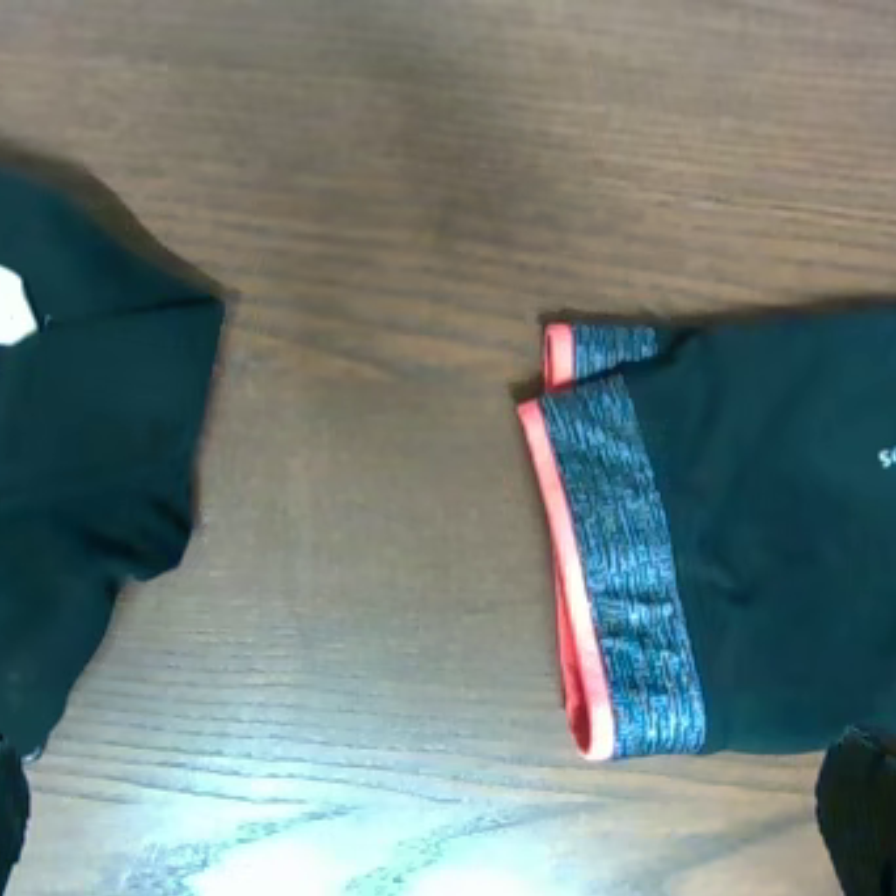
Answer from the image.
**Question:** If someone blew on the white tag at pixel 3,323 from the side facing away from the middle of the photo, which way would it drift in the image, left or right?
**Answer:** right

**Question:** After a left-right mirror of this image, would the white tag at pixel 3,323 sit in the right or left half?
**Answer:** right

